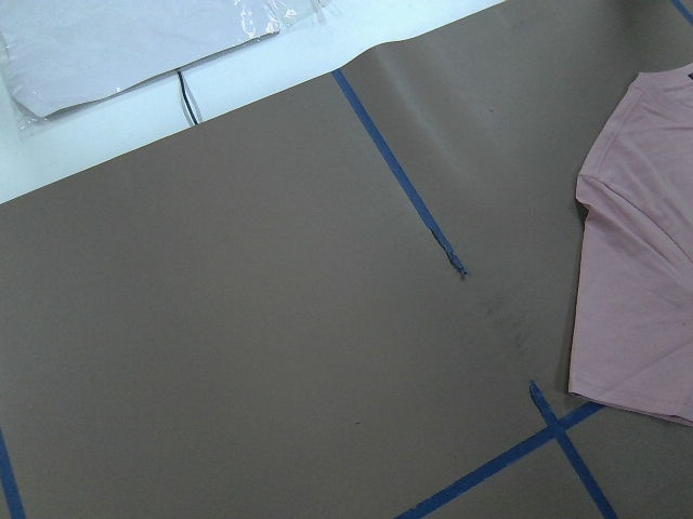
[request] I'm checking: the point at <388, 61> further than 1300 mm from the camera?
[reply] No
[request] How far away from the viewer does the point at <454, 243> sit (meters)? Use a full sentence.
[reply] From the lens, the point at <454, 243> is about 0.466 m away.
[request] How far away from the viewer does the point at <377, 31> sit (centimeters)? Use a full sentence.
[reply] From the lens, the point at <377, 31> is about 67.3 cm away.
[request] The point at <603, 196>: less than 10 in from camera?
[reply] No
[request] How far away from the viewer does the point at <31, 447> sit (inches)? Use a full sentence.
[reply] The point at <31, 447> has a depth from the camera of 15.5 in.
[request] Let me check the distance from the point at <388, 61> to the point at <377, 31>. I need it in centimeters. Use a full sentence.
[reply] Between the point at <388, 61> and the point at <377, 31>, the distance is 17.2 cm.
